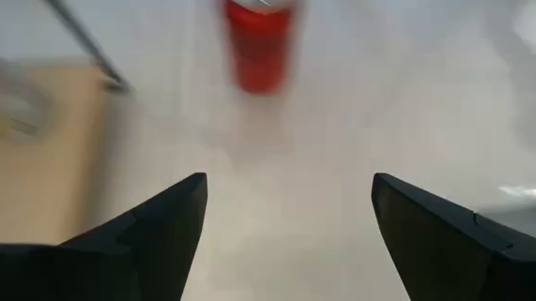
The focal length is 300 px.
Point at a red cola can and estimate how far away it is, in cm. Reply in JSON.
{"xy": [262, 1], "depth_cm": 21.1}
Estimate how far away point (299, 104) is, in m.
0.315
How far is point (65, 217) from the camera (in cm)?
23.7
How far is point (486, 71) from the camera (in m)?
0.322
